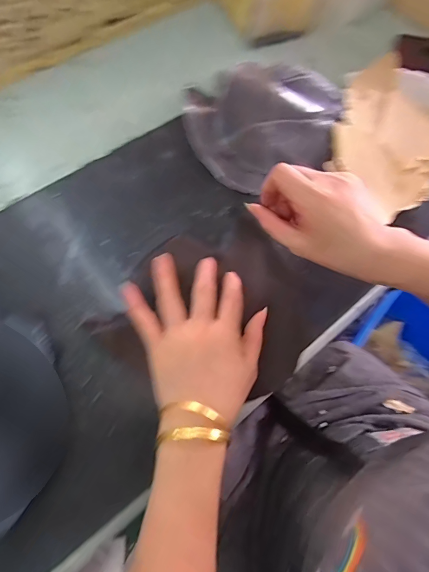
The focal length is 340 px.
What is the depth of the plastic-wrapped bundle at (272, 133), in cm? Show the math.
Edge pixels: (182, 117), (341, 117)
Real size ≈ 19.4 cm
Size in the image = 341 − 182 = 159 px
Distance from the camera = focal length × real size / size in the image = 340 × 19.4 / 159 = 41.5 cm
